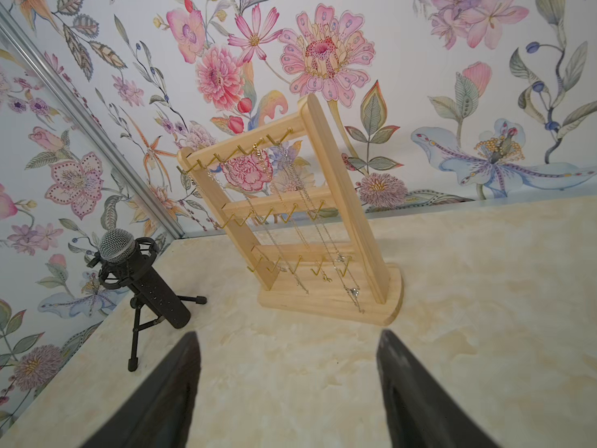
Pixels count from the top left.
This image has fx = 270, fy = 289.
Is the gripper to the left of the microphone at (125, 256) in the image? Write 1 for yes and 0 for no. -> 0
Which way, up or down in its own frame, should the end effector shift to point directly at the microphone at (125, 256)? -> down
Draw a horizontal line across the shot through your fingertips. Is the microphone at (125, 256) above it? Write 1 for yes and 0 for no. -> 1
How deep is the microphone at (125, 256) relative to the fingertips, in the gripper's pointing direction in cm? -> 29
